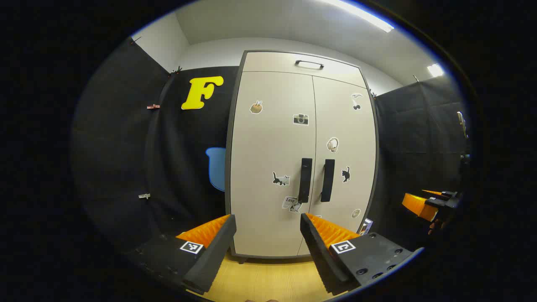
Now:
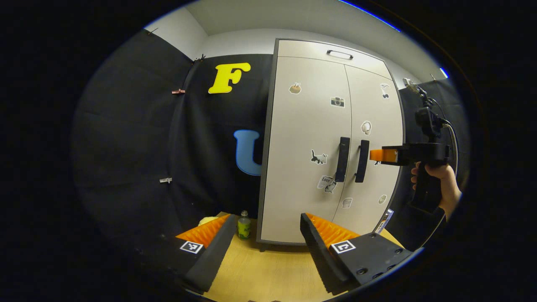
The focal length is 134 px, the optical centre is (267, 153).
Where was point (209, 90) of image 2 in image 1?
[182, 106]
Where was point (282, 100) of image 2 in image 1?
[242, 122]
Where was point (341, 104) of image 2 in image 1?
[305, 121]
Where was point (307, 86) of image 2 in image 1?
[269, 104]
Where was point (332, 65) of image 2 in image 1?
[299, 77]
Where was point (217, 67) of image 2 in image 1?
[191, 81]
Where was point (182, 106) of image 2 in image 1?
[157, 122]
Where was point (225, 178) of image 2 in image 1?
[199, 194]
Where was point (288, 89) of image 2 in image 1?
[249, 109]
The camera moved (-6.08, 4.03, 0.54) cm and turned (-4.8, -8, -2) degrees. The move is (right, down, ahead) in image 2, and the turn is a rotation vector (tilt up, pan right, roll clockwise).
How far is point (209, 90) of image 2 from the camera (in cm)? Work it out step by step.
Same point in image 1: (182, 106)
Lens distortion: too large to triangulate
Depth ≈ 74.4 cm
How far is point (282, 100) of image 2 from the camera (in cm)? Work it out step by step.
Same point in image 1: (242, 122)
Lens distortion: too large to triangulate
Depth ≈ 37.5 cm
